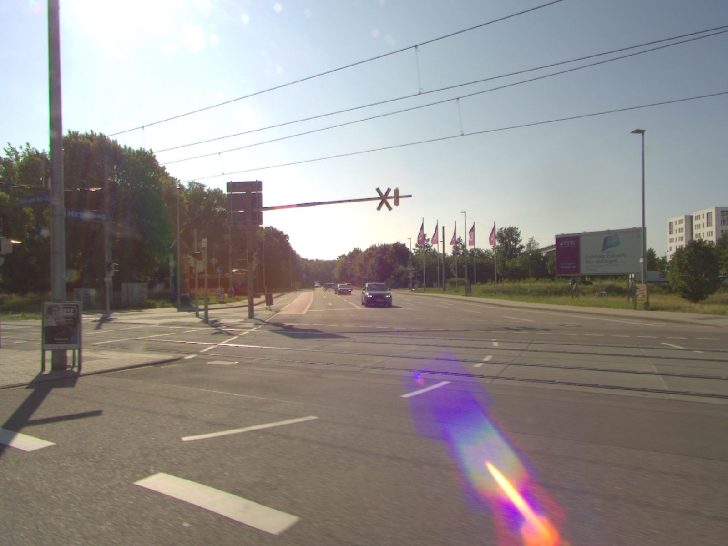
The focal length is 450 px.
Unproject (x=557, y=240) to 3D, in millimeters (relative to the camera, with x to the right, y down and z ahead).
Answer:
(19727, -3181, 45788)

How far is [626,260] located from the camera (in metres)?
41.5

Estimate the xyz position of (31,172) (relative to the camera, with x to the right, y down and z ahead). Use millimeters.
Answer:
(-36821, -10738, 49525)

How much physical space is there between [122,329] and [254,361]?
10213mm

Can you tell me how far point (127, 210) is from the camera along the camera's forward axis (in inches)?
1937

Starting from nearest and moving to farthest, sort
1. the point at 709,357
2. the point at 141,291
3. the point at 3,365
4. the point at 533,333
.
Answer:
the point at 3,365 → the point at 709,357 → the point at 533,333 → the point at 141,291

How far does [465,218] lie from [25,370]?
43.8 m

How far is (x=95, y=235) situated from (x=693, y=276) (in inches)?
3005

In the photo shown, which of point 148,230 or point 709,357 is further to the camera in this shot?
point 148,230

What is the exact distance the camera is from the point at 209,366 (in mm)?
8886

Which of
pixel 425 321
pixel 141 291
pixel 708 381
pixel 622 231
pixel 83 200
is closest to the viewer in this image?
pixel 708 381

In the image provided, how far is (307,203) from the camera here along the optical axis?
2236cm

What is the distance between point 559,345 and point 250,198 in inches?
620

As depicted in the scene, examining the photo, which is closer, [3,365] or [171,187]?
[3,365]

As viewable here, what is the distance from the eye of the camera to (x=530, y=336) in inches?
536

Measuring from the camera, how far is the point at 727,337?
12.7 metres

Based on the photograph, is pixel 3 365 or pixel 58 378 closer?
pixel 58 378

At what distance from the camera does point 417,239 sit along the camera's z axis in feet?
253

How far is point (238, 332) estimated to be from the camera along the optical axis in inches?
614

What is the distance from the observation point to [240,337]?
14.1 meters

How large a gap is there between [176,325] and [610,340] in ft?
52.6

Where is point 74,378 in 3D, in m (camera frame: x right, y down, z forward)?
(-4.93, 1.74, 7.57)

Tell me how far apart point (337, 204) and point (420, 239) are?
55.7m
